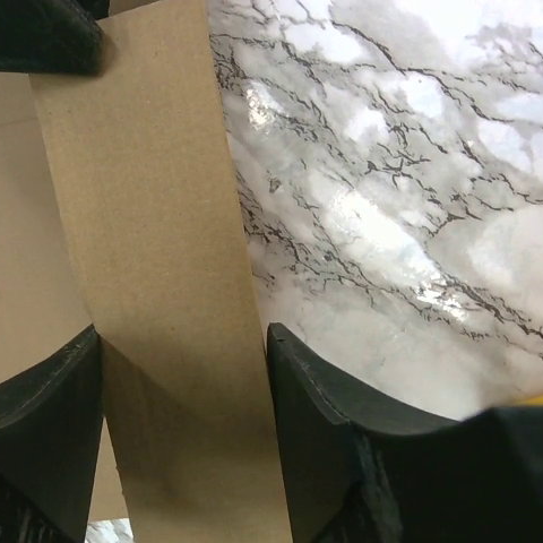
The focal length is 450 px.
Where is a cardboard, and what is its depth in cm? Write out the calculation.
Location: (143, 175)
Opposite edges: (84, 295), (249, 266)
Span in the image = sqrt((249 - 84)**2 + (295 - 266)**2) = 168 px
True span ~ 4.8 cm
Depth = focal length * true span / span in the image = 450 * 4.8 / 168 = 12.9 cm
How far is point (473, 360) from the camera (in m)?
0.20
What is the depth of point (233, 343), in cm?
12.6
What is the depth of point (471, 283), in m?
0.20
